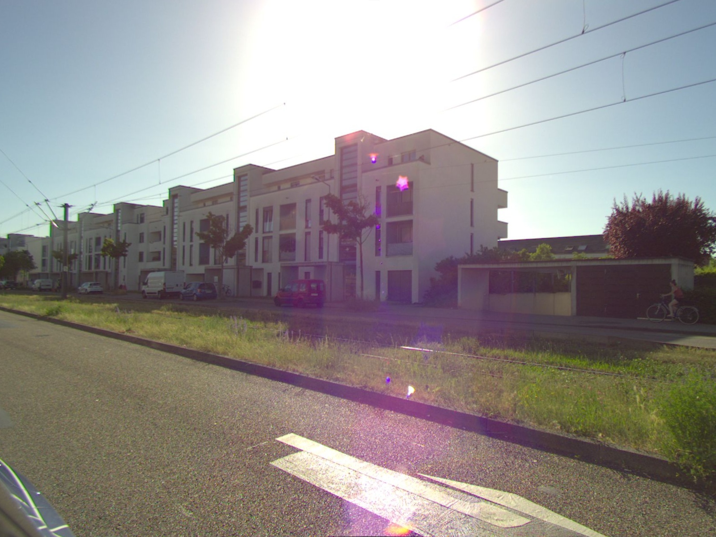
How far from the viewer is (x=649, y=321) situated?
17066mm

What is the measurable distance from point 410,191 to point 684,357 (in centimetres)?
2663

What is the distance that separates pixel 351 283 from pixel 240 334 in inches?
1032

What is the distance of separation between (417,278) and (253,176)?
76.5 ft

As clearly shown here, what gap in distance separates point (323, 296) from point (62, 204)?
866 inches

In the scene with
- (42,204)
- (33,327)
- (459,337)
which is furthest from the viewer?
(42,204)

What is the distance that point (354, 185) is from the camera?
35976mm

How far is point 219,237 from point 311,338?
26.1 metres

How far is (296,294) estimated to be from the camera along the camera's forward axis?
27.8 meters

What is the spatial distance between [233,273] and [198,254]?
8177 mm

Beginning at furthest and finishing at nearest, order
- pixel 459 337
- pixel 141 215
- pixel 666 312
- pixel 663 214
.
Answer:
pixel 141 215 > pixel 663 214 > pixel 666 312 > pixel 459 337

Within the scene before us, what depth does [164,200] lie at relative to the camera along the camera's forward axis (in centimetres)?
6271

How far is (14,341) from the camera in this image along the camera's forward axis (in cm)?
1044

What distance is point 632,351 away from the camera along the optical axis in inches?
364

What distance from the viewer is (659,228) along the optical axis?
24.3 m

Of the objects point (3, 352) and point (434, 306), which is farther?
point (434, 306)

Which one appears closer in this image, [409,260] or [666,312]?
[666,312]

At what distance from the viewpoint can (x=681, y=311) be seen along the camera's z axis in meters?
16.5

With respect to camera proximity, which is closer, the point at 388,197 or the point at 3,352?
the point at 3,352

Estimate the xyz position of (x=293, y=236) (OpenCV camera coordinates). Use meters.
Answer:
(-6.11, -2.98, 42.68)

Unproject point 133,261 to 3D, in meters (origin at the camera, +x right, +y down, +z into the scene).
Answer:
(-33.36, -1.09, 68.08)

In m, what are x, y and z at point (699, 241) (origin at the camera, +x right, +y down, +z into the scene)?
(18.12, -1.38, 22.95)

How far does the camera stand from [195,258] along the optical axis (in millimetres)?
53166
